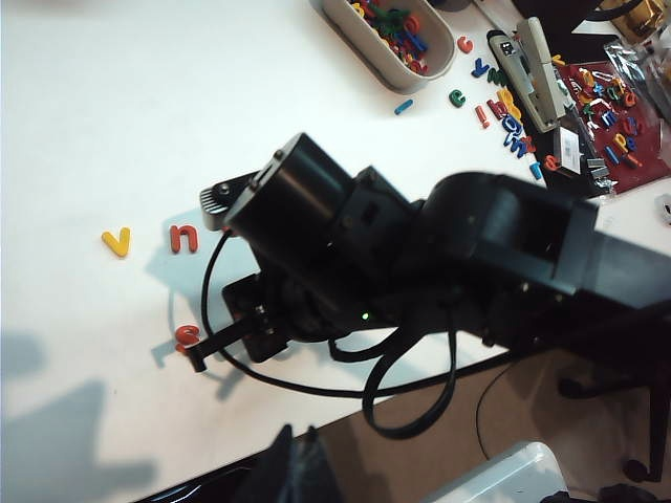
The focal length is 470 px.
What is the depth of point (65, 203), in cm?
39.9
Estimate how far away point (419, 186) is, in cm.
57.9
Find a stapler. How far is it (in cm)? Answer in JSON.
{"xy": [525, 60], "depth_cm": 70.6}
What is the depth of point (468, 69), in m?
0.680
